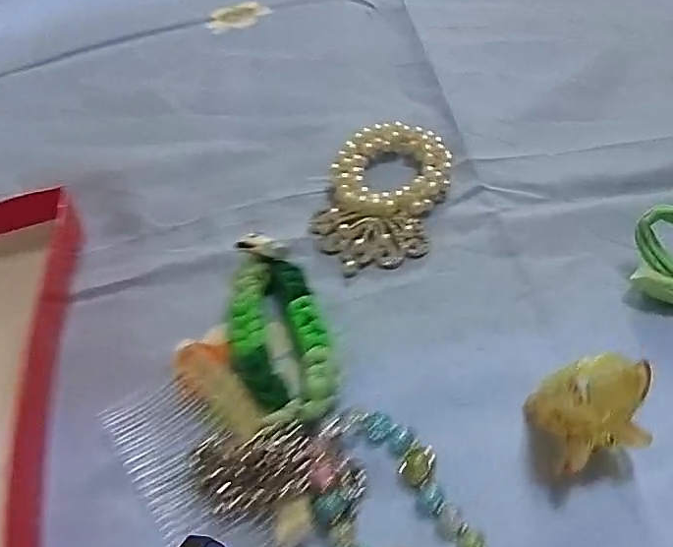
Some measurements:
distance camera the surface at 418,172
(in centimetres) Digits only. -> 28.4
i need the depth for the surface at 660,211
(in centimetres) Digits only. -> 22.2
Work out how far the surface at 395,527 is from the camera's viewpoint. (in centimetres) Digits only. -> 17.2
Estimate the distance between the camera and the surface at 96,427. (in centimetres) Digits only. -> 20.9
How far apart are the surface at 395,527 and the surface at 96,427 in real space, point to point? (in centimetres) Digits only. -> 11.6
How far does the camera sit from the surface at 567,540? (in centimetres) Digits only. -> 16.1
How far is the surface at 418,172 located from the surface at 567,540? (in centimetres) Digits only. -> 18.1
